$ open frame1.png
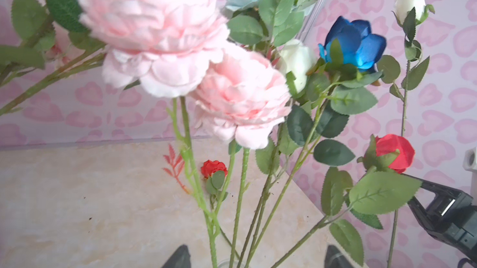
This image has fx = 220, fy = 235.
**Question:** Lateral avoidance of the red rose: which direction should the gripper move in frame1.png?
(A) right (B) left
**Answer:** (B)

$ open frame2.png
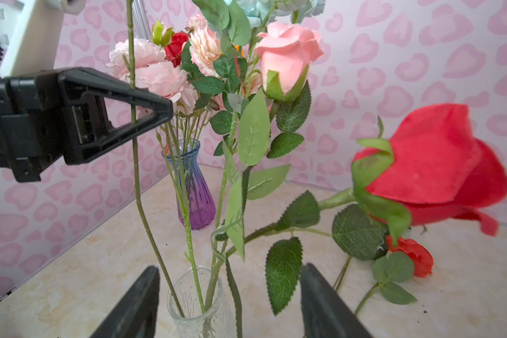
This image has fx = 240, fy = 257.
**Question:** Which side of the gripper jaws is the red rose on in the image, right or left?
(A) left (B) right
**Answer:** (B)

